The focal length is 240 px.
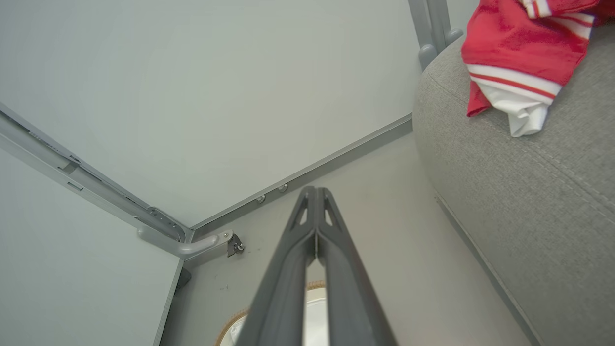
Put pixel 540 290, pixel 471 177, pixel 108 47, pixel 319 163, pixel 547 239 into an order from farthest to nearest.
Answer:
1. pixel 319 163
2. pixel 108 47
3. pixel 471 177
4. pixel 540 290
5. pixel 547 239

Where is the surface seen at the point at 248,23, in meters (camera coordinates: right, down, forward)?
(-0.128, -0.323, 0.519)

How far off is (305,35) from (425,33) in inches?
11.13

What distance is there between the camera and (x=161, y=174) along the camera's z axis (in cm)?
74.7

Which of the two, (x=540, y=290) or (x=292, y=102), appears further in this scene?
(x=292, y=102)

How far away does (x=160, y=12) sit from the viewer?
0.486m

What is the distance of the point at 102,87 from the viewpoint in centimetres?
56.4

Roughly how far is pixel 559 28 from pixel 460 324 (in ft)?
1.401

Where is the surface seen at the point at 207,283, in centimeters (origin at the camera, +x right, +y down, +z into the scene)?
(-32.6, 36.1, 78.3)

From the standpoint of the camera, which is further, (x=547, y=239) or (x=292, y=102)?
(x=292, y=102)

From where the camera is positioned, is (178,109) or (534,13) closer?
(534,13)

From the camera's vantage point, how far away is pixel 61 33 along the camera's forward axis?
0.480m

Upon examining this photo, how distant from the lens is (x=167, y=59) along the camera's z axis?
1.786ft

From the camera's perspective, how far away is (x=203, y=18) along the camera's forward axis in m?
0.502

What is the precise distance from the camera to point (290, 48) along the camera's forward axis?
0.558 m

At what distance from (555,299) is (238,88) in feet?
2.116

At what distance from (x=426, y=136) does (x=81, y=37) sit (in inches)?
27.96

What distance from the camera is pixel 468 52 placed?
22.4 centimetres

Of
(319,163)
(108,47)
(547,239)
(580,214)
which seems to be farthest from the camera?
(319,163)

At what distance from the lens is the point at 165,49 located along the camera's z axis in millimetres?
531

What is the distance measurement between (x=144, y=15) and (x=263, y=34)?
24.4cm

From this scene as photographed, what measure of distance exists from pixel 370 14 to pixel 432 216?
1.543 feet

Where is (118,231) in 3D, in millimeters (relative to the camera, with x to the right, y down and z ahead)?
(-528, 162, 661)
